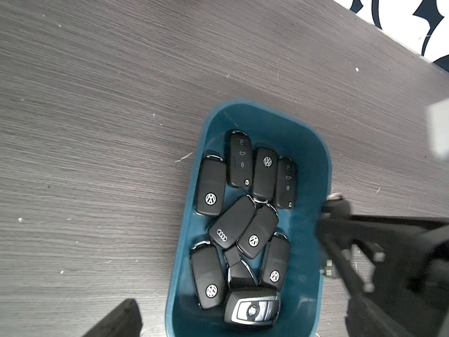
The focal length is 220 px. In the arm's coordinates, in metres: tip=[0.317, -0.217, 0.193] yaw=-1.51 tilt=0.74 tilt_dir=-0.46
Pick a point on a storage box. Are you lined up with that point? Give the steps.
Storage box: at (307, 304)
Going straight down, the gripper lands at: (175, 258)
Gap right in the image ~ 0.141 m
Gap up in the image ~ -0.051 m
Image right, in the arm's axes = (cos(yaw), sin(yaw)) = (cos(-1.51), sin(-1.51)) = (0.061, -0.998)
Image up, in the arm's axes = (-sin(yaw), cos(yaw)) = (0.998, 0.061)
Move = gap right * image right + gap up * image up = 0.141 * (0.061, -0.998) + (-0.051) * (0.998, 0.061) = (-0.042, -0.144) m
Target = tip + move = (0.317, -0.217) + (-0.042, -0.144) = (0.275, -0.361) m
Distance to move = sqrt((-0.042)**2 + (-0.144)**2) = 0.150 m
Lined up (within 0.02 m)? 0.150 >= 0.02, so no
